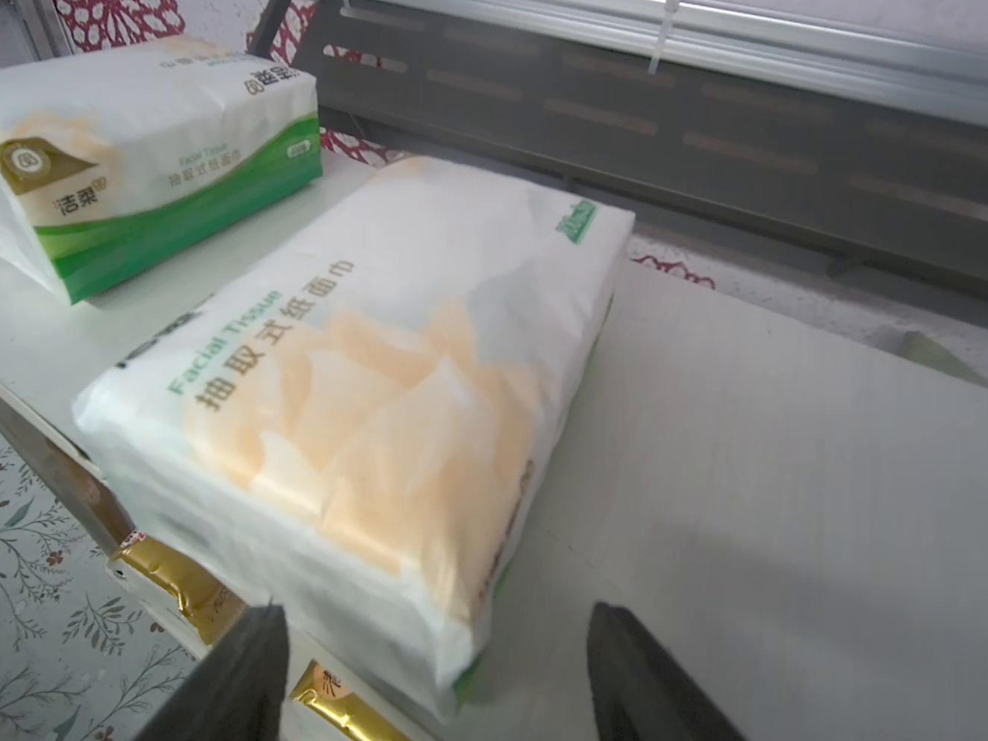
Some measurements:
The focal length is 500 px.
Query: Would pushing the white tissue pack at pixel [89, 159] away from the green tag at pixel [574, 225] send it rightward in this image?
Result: no
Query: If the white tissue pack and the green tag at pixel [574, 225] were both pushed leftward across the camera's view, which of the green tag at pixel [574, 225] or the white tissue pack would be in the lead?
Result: the white tissue pack
